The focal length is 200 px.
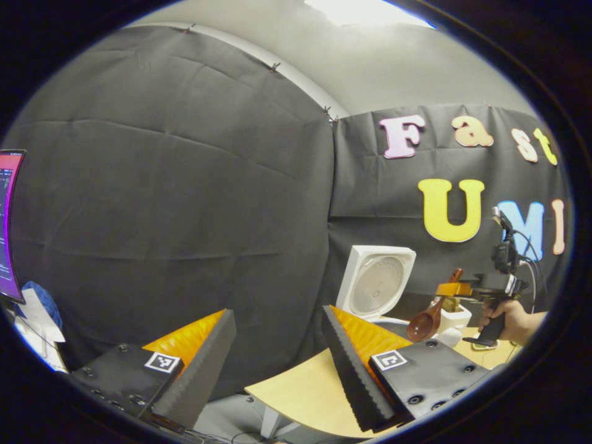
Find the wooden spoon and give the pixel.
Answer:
(425,322)

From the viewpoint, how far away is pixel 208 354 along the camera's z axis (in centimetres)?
7.7

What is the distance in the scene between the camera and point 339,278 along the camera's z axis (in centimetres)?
105.5

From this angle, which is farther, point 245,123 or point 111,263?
point 245,123

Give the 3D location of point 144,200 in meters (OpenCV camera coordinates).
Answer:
(-0.397, -0.067, 0.406)

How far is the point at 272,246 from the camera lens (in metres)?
0.846

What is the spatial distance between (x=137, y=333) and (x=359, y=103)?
3.694 metres

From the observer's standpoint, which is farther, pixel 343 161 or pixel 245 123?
pixel 343 161

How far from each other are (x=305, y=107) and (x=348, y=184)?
25.01 inches

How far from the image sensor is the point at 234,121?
0.637m

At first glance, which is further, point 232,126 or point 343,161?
point 343,161

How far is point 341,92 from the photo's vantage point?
7.737ft

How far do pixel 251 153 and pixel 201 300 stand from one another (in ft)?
2.133

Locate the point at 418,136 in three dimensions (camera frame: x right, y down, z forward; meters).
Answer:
(0.732, -0.564, 0.892)

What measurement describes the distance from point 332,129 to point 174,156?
1.278 metres

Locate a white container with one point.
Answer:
(455, 317)

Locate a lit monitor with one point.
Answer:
(0,222)

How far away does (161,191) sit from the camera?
0.444m

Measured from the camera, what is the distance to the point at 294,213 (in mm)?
964

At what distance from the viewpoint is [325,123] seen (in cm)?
128.3
